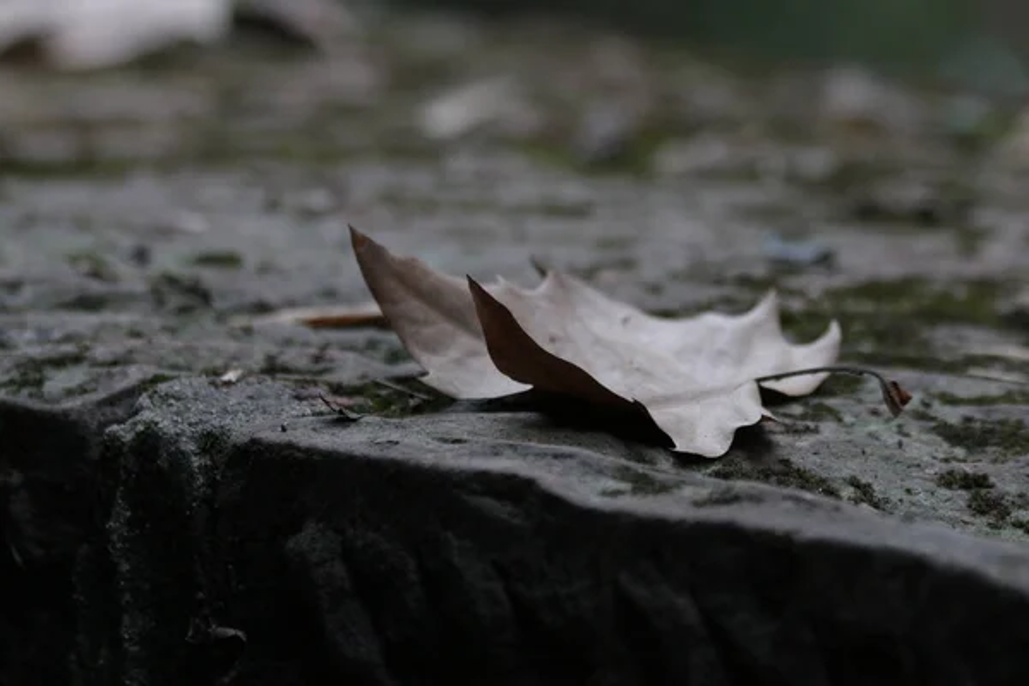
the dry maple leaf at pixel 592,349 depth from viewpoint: 0.461 m.
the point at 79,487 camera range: 0.433 m.
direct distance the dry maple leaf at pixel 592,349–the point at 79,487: 0.126 m.
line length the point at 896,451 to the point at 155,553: 0.169 m.
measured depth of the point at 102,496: 0.430 m.
